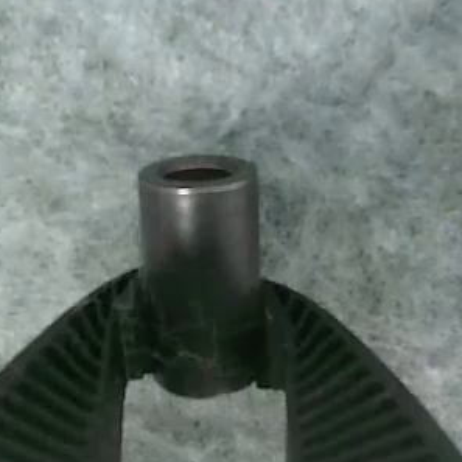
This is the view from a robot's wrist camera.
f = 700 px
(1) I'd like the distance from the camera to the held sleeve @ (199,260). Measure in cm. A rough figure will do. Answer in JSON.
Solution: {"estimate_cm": 10}
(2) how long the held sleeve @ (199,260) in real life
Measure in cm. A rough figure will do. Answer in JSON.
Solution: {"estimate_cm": 4}
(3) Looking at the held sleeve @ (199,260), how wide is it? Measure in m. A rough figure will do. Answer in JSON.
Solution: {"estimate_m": 0.02}
